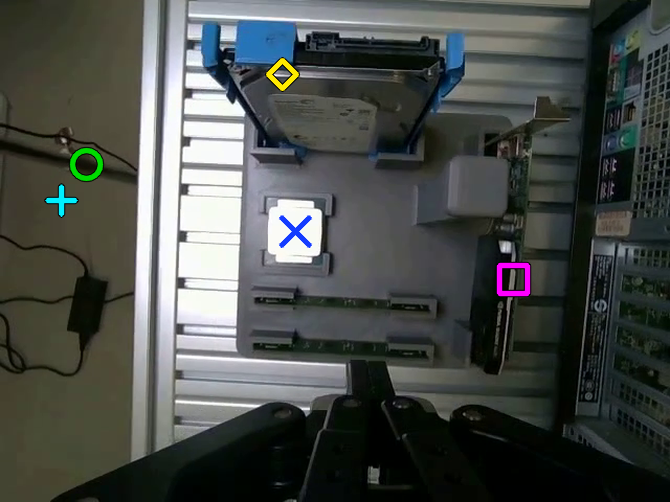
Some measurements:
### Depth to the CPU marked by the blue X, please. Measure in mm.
323

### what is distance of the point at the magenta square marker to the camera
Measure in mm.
261

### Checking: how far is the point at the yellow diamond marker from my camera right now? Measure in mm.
189

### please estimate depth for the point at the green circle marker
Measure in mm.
552

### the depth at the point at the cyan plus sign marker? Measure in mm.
1173

